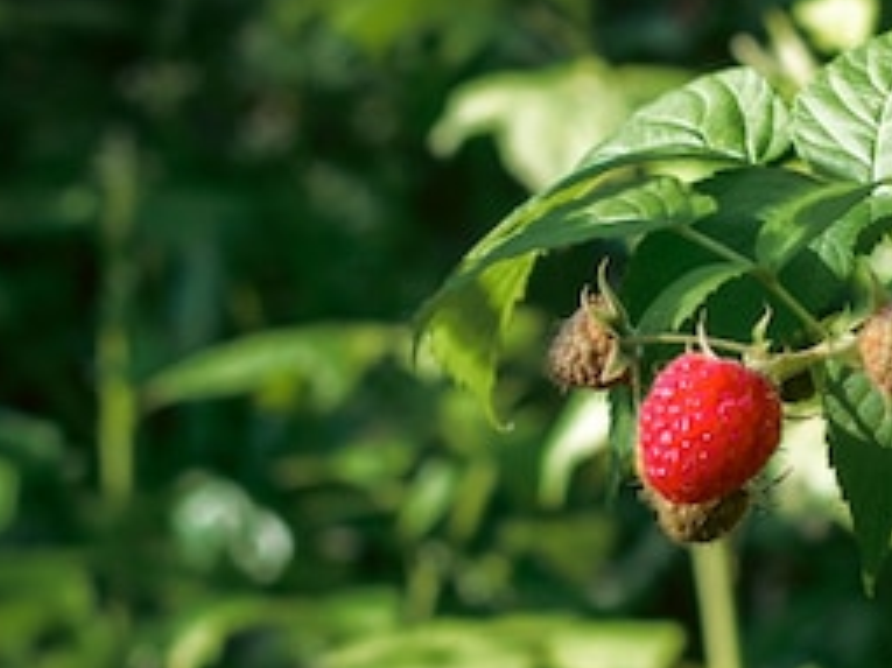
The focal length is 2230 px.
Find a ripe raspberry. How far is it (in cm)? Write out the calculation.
Pixel: (704, 428)
Edge pixels: (652, 487), (757, 372)
Size in pixels = sqrt((757 - 652)^2 + (487 - 372)^2) = 156 px
Real size: about 2.0 cm
Depth = focal length * real size / size in pixels = 2230 * 2.0 / 156 = 28.6 cm
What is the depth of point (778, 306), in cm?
29.1
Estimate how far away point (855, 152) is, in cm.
30.7
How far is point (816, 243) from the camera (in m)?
0.281
